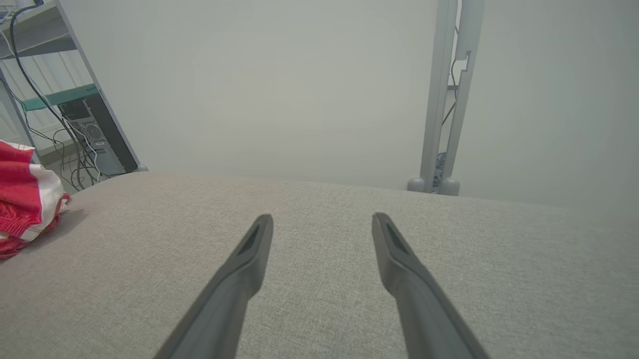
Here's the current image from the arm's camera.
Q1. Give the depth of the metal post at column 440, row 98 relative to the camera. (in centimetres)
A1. 49.4 cm

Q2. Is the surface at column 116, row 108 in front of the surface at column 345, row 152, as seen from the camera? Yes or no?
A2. no

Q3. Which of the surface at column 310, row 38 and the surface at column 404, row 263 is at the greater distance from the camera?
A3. the surface at column 310, row 38

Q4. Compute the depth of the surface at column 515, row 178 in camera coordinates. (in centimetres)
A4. 52.3 cm

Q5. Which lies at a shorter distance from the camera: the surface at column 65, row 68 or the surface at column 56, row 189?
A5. the surface at column 56, row 189

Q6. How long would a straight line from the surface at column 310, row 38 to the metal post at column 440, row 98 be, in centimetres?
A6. 29.1 cm

